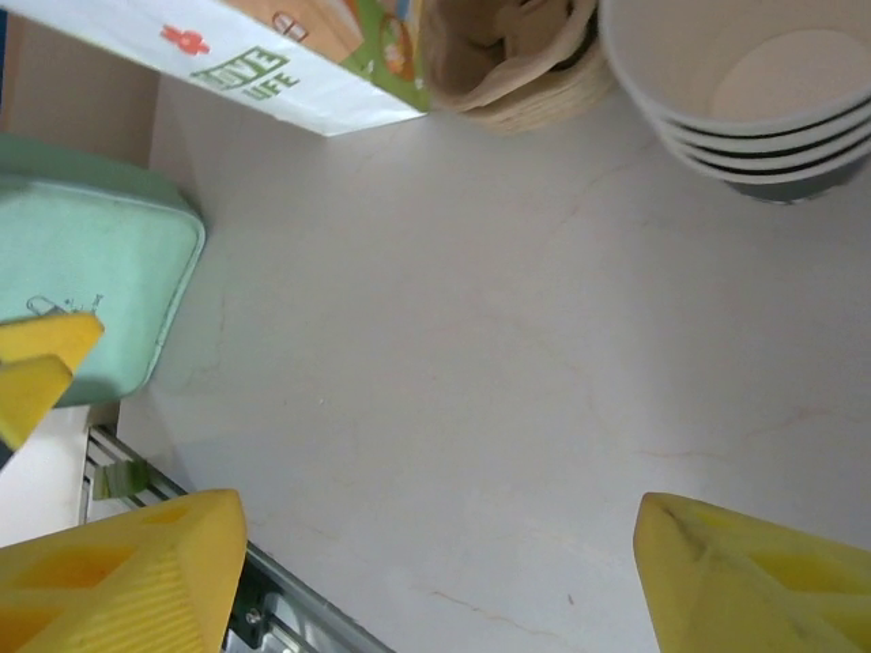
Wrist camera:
In the wrist camera image, pointing straight at the bag seen at column 232, row 55 requires the gripper to move up.
Along the tool axis, the bag seen at column 232, row 55 sits beyond the tool tip by 0.277 m.
To be in line with the bag seen at column 232, row 55, the fingertips should slide 0.121 m left.
